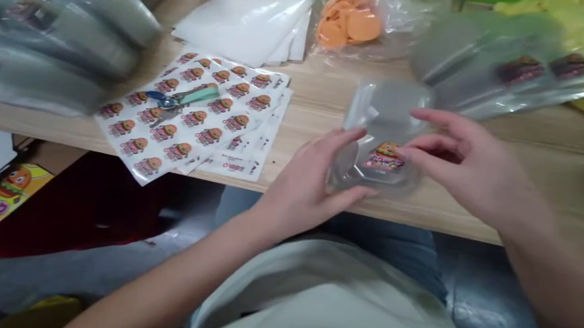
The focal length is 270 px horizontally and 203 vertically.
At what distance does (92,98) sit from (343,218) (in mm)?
473

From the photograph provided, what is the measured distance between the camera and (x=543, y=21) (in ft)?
1.045

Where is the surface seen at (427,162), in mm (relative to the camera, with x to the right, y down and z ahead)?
(112, -3, 231)

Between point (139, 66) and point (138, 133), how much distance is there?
16.3 centimetres

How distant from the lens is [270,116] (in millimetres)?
415

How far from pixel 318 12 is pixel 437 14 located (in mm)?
195

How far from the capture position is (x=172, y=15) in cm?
45.9

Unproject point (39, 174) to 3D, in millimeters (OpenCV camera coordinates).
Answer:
(-469, 21, 538)

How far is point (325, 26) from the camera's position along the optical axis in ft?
1.301

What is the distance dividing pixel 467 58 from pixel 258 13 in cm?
35.5

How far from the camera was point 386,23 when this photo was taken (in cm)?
34.6

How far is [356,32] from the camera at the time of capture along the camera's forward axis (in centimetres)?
37.9

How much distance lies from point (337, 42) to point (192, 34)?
26.6cm

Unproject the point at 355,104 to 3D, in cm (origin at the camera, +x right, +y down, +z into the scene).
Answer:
(7.4, -9.2, 30.6)

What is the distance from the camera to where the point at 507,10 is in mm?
402

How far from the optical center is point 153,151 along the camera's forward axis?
408mm

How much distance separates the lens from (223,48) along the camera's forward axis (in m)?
0.434
